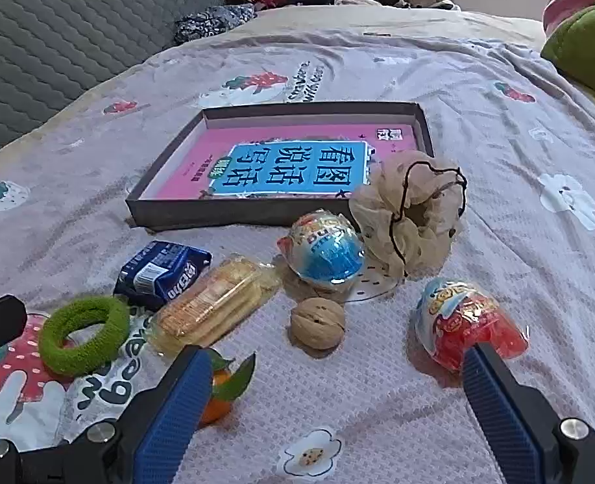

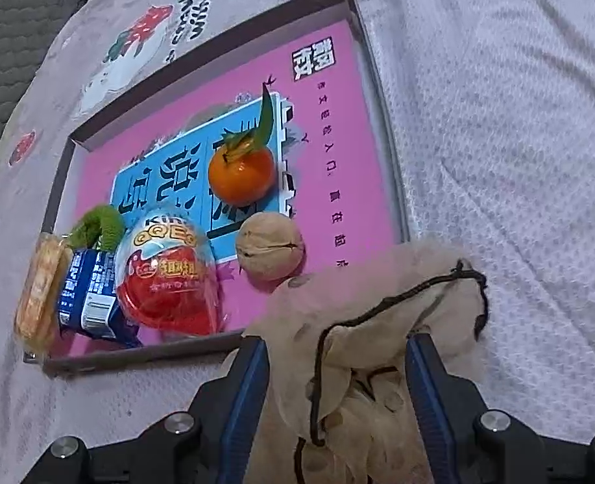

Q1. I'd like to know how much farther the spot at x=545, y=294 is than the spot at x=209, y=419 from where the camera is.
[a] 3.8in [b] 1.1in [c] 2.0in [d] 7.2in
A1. [c]

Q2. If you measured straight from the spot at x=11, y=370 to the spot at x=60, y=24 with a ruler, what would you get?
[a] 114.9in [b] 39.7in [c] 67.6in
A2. [b]

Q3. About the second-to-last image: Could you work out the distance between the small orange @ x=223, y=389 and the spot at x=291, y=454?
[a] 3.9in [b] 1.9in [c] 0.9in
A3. [b]

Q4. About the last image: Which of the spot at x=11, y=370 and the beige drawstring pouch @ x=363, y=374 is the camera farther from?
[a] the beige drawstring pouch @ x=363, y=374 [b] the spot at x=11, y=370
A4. [b]

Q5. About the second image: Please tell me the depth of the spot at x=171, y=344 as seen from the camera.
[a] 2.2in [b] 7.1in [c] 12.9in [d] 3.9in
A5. [b]

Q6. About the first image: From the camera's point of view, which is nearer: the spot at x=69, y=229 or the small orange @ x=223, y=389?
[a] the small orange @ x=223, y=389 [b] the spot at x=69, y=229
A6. [a]

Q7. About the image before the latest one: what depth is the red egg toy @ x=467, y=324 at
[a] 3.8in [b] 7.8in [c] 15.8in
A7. [b]

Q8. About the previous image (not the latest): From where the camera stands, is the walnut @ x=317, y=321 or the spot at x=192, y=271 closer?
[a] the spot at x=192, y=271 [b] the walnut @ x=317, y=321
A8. [b]

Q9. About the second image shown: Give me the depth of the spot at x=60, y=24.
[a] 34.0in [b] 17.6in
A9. [a]

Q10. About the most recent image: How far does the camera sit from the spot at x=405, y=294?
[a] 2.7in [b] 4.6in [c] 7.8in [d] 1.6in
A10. [b]

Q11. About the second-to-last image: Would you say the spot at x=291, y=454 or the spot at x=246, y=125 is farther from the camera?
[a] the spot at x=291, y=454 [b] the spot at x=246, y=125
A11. [b]

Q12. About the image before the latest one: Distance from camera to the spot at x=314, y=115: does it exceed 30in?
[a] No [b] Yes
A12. [a]

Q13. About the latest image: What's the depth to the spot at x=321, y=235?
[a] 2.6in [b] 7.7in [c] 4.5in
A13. [b]

